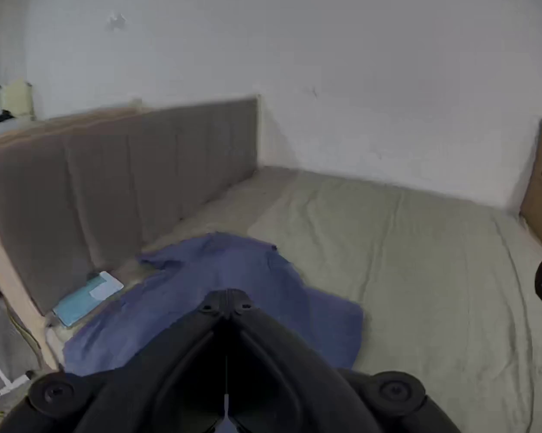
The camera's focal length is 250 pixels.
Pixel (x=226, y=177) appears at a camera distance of 93.1 cm.
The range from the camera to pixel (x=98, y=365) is 28.8 cm.
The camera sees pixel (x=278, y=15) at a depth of 90.1 cm.
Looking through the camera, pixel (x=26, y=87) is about 165.6 cm away.
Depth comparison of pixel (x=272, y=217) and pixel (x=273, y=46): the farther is pixel (x=273, y=46).
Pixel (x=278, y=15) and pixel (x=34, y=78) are 307.4 cm apart.
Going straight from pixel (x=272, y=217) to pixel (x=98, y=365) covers 61.7 cm.
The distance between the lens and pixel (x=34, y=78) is 166.8 cm.
